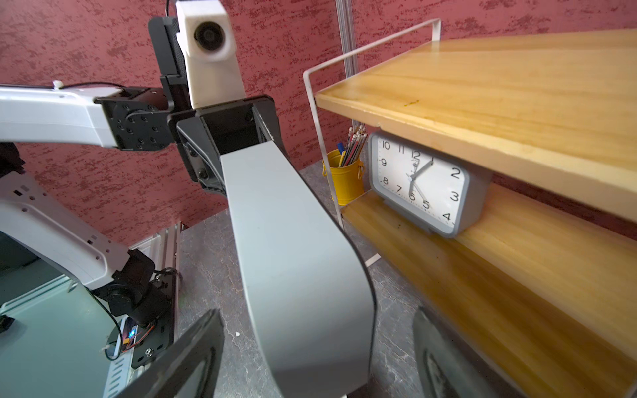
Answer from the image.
To center the gripper on the white clock @ (432, 185), go left or right?
Answer: right
What advance is still needed to bring the fingertips level with the white clock @ (432, 185)? (in metres) Leave out the unit.
Answer: 0.188
